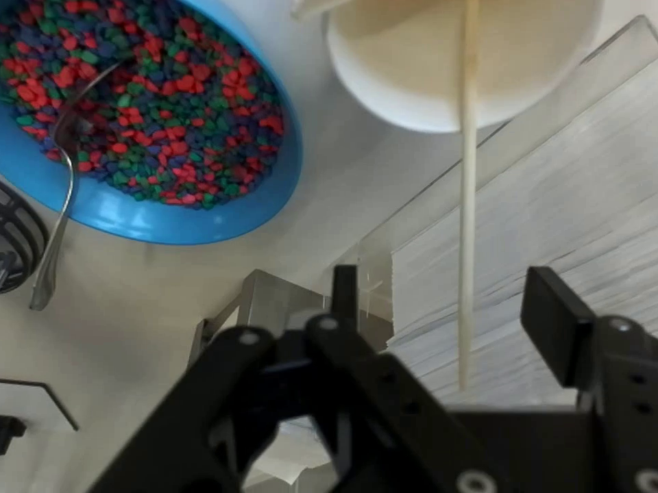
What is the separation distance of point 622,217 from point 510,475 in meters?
0.215

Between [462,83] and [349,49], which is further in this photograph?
[462,83]

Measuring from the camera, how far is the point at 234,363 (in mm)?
106

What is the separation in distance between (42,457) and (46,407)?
0.321 meters

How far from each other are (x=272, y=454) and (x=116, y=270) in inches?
8.94

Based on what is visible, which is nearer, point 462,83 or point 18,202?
point 462,83

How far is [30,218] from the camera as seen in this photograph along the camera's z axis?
41.7 centimetres

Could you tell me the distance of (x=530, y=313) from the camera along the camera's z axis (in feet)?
0.523

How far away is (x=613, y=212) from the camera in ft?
0.834

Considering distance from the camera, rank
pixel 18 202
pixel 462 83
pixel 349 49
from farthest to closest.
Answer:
1. pixel 18 202
2. pixel 462 83
3. pixel 349 49

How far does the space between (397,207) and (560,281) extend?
0.831 feet

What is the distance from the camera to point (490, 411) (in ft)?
0.310

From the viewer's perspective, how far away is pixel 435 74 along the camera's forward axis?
0.199 m

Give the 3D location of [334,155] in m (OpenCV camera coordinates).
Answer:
(0.004, -0.065, 0.356)

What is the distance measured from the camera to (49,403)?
75.9cm

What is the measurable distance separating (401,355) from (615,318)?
0.227 meters

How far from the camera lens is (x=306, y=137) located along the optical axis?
344mm

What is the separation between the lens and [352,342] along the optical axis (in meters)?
0.115

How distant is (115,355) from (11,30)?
0.465 meters

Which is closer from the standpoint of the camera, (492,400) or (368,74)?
(368,74)

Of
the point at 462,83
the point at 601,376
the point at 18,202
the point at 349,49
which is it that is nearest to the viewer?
the point at 601,376

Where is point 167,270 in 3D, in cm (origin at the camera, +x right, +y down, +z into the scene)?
(-15.2, 2.3, 48.1)

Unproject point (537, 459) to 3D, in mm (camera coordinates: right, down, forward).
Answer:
(35, 35, 82)
